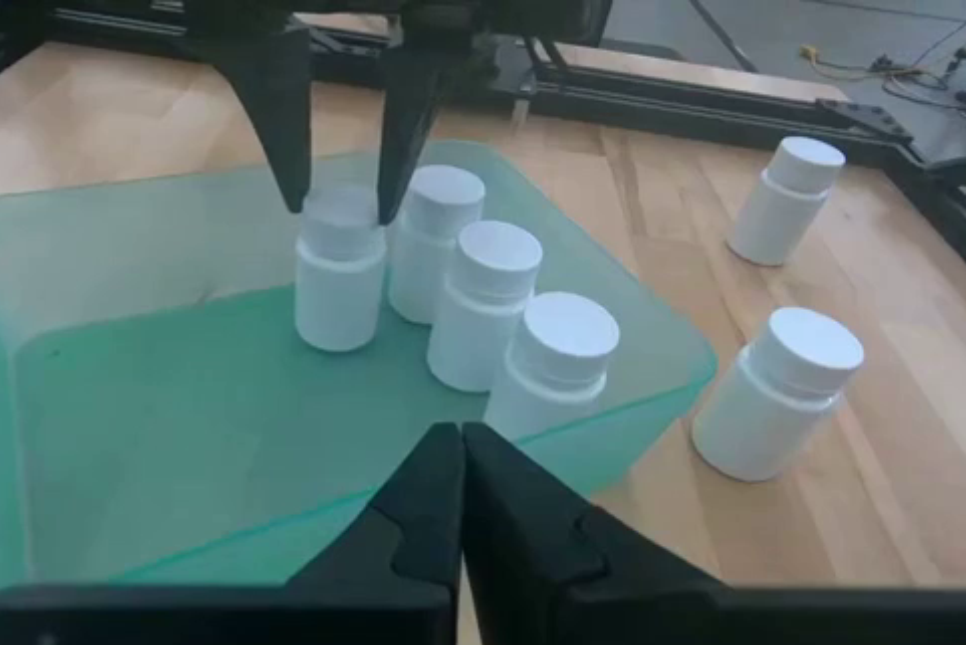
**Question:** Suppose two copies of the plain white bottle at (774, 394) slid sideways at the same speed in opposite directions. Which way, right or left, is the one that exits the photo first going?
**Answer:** Right.

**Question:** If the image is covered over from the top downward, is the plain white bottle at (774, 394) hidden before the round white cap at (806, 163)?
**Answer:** No.

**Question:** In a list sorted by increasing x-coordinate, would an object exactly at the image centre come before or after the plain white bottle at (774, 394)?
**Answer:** Before.

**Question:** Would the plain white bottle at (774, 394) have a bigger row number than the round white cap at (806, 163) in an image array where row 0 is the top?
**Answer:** Yes.

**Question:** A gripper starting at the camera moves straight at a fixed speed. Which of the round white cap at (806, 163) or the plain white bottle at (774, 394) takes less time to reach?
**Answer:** The plain white bottle.

